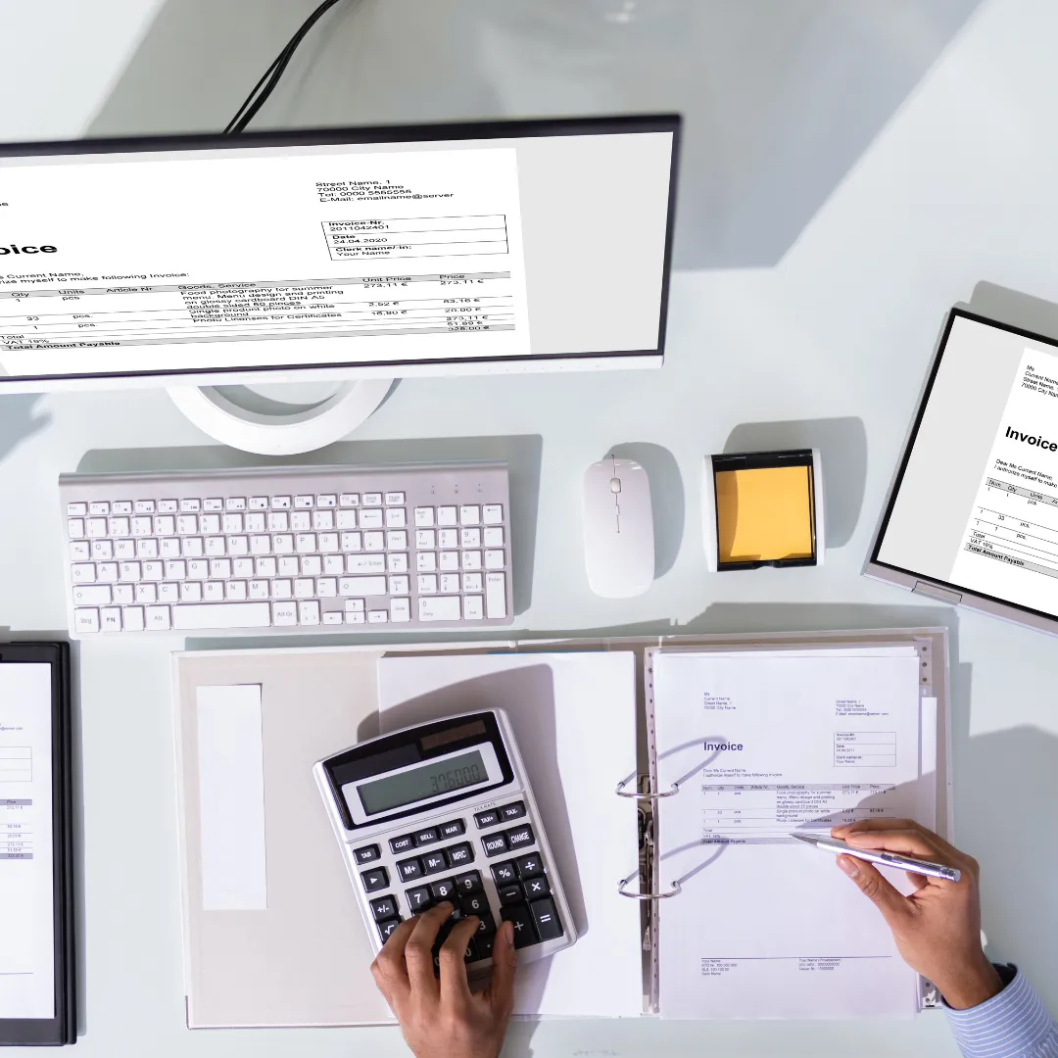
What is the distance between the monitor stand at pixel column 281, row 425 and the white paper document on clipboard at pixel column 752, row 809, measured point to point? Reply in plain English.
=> I get 49.0 centimeters.
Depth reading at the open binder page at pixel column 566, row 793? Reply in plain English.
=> That's 109.1 centimeters.
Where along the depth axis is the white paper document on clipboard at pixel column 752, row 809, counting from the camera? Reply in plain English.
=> 108.5 centimeters or so.
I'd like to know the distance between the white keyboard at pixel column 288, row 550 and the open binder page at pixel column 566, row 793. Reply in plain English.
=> That's roughly 30.0 centimeters.
